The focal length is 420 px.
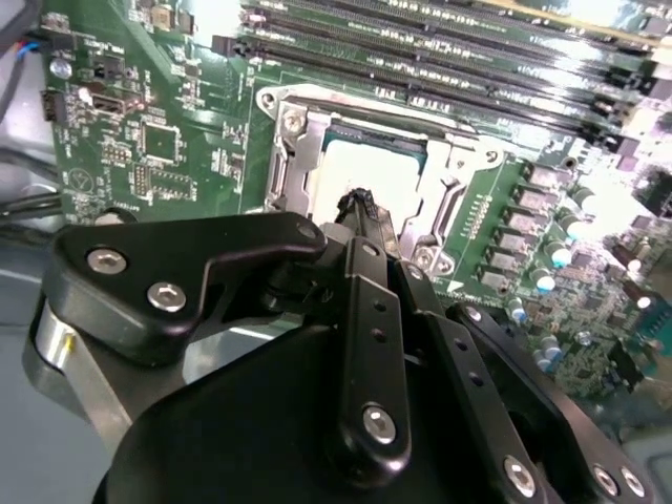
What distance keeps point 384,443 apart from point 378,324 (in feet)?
0.10

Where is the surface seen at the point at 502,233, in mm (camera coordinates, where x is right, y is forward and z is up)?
(74, 183, 7)

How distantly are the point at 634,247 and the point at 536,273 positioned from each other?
4.3 cm

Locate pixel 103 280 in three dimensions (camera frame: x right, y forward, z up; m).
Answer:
(-0.039, 0.070, -0.005)

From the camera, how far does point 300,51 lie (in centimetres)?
15.7

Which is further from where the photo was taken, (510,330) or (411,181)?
(510,330)

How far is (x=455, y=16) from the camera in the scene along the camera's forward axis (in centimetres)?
14.6

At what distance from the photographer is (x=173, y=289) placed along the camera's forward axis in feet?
0.25

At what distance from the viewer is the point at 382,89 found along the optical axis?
0.531 ft

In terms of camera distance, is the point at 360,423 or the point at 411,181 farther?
the point at 411,181

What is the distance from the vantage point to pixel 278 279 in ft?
0.36

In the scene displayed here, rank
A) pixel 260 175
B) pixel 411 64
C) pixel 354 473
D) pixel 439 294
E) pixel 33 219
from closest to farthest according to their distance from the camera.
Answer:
pixel 354 473
pixel 411 64
pixel 260 175
pixel 439 294
pixel 33 219

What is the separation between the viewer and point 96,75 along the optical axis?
16.5cm

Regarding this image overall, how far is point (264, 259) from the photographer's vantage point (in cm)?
10.1

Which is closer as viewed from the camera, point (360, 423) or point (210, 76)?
point (360, 423)

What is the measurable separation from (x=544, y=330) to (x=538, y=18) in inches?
5.75

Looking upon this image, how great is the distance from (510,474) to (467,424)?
0.01 metres

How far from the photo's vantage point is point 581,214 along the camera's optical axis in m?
0.18

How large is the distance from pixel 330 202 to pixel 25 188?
17.2 centimetres

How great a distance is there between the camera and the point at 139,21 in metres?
0.16

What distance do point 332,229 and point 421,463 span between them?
0.08m

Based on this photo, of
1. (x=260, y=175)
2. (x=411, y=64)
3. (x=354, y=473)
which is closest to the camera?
(x=354, y=473)

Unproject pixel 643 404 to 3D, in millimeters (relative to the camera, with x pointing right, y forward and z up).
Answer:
(153, 204, -78)
